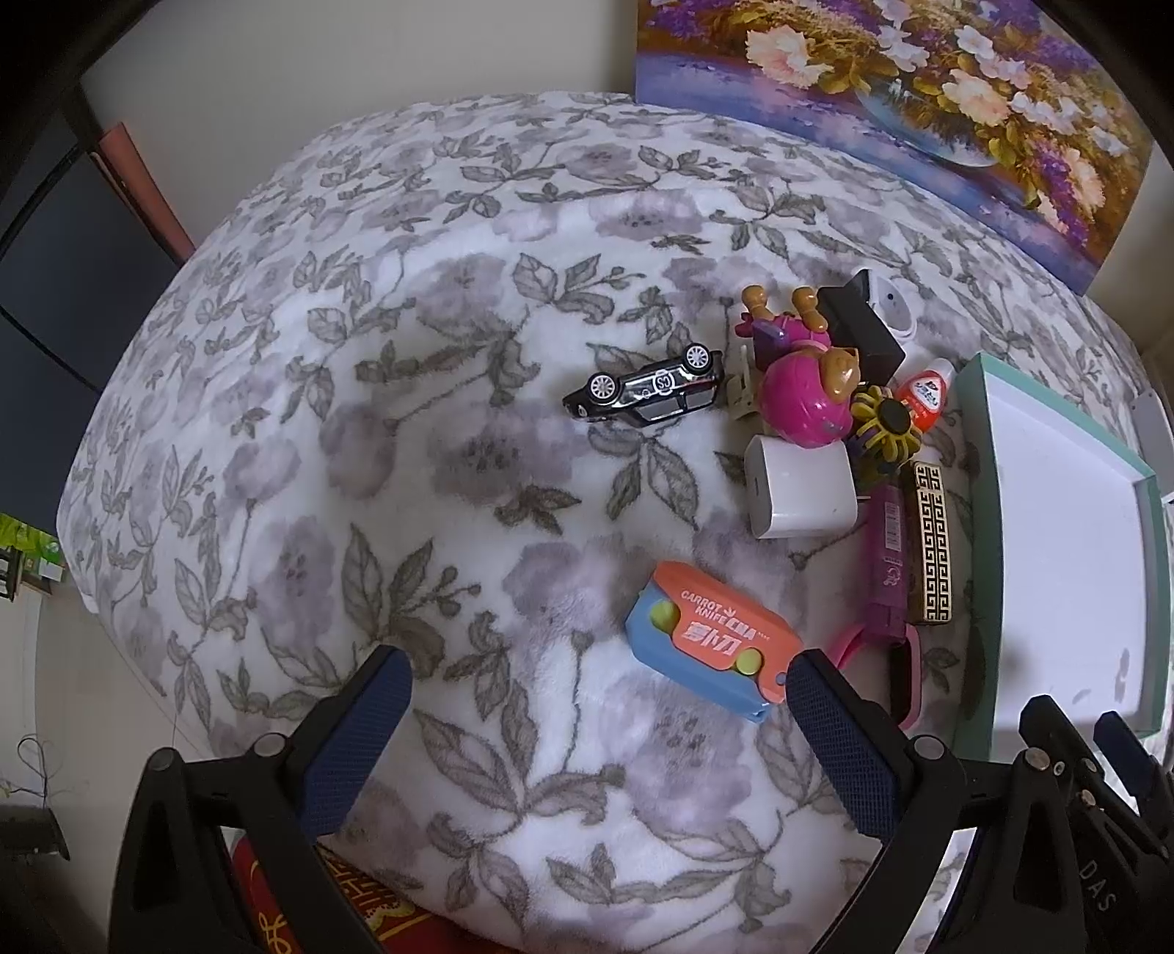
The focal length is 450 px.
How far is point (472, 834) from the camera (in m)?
0.154
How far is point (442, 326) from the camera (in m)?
0.235
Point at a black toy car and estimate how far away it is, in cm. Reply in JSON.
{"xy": [679, 385], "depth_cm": 18.5}
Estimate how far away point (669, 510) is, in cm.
19.6
